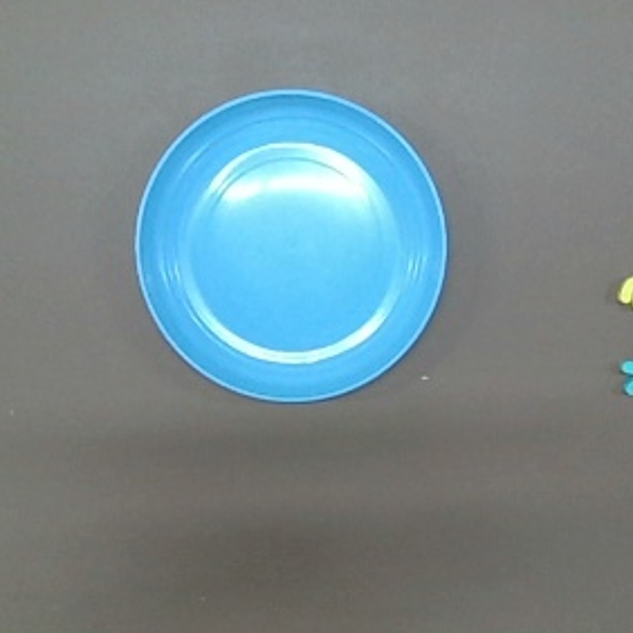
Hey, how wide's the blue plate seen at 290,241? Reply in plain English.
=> Side to side, the width of the blue plate seen at 290,241 is about 7.7 in.
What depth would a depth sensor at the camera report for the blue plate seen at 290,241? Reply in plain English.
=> From where the picture was taken, the blue plate seen at 290,241 is about 22.3 in away.
